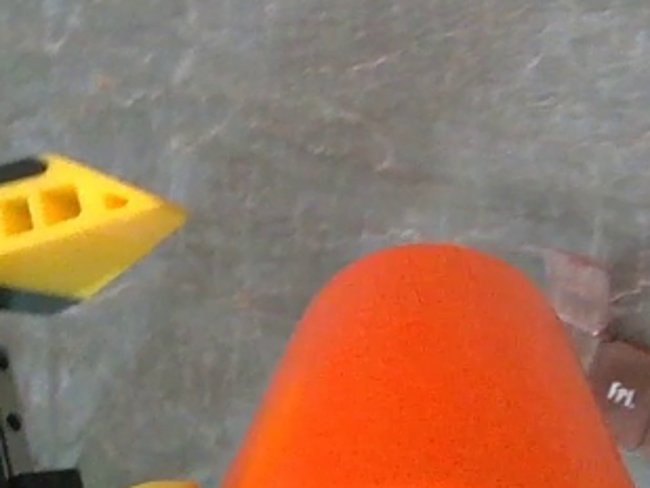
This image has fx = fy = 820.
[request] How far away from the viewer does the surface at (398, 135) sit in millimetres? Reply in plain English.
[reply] About 409 millimeters from the camera.
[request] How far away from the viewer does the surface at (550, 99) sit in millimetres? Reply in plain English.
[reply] About 359 millimeters from the camera.
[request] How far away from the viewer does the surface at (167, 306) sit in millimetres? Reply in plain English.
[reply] About 515 millimeters from the camera.
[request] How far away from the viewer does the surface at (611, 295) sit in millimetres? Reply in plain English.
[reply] About 345 millimeters from the camera.
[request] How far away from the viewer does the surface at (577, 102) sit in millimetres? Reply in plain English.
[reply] About 351 millimeters from the camera.
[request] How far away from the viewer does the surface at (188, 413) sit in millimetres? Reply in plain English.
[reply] About 507 millimeters from the camera.
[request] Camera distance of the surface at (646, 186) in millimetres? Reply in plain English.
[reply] I'd say 334 millimeters.
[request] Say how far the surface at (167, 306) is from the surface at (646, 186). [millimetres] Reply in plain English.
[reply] Estimated: 299 millimeters.
